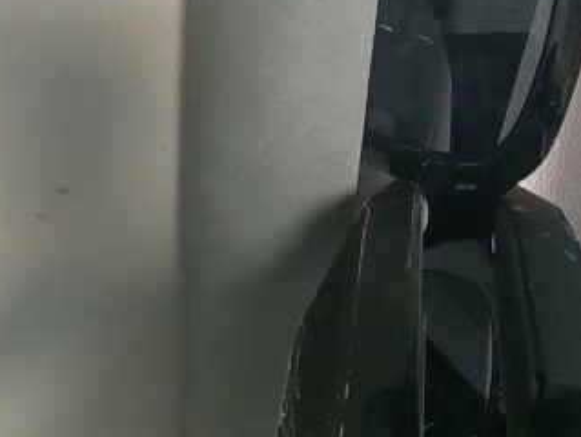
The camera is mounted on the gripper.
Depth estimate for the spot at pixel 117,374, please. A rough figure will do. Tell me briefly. About 6in from the camera.
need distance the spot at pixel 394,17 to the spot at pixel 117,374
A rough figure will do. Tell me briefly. Roughly 3in.
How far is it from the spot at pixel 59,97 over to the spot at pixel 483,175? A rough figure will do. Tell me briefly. Best guess: 3in.
